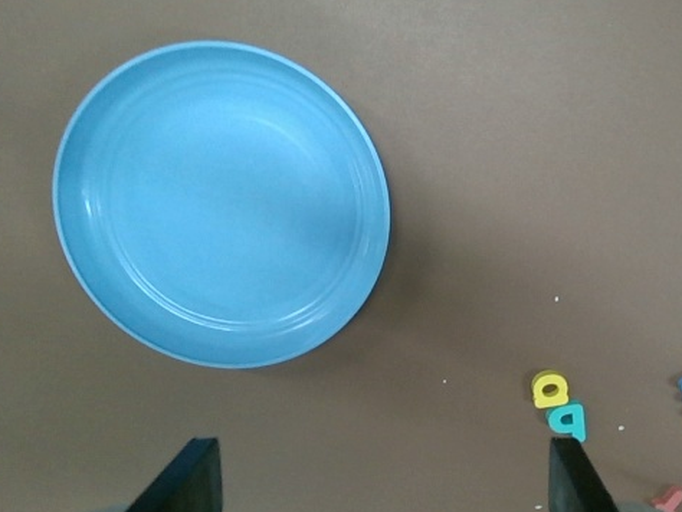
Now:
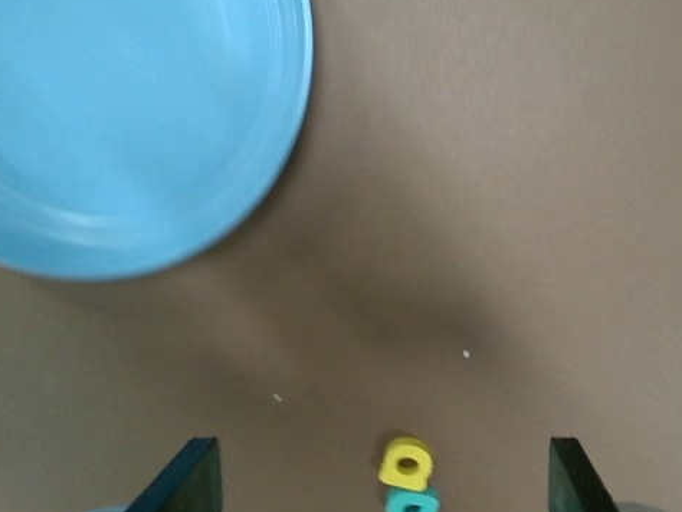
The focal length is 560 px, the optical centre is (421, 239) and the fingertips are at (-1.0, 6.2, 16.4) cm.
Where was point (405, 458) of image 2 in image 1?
[546, 385]
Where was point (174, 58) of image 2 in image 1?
[290, 195]
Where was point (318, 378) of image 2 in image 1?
[466, 357]
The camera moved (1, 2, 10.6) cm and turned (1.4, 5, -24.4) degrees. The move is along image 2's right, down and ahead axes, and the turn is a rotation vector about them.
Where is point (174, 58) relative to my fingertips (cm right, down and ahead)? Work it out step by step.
Same point in image 1: (290, 195)
Lens distortion: small
Corrected for the turn = (290, 195) rotated by (-1.4, -5, 24.4) degrees = (267, 146)
Shift in x = 267 − 174 = 93 px
Pixels from centre = 267 − 421 = -154 px
Depth = (focal length × move right − pixels from centre × move ahead) / shift = (560 × 1 − (-154) × 10.6) / 93 = (560 − (-1632.4)) / 93 = 2192.4 / 93 = 23.6 cm
Right of the camera ≈ -10.5 cm
Down from the camera ≈ -7.7 cm
From the fingertips = (right, down, depth) − fingertips = (-10.5, -7.7, 23.6) − (-1.0, 6.2, 16.4) = (-9.5, -13.9, 7.2) cm
Between the fingers? no
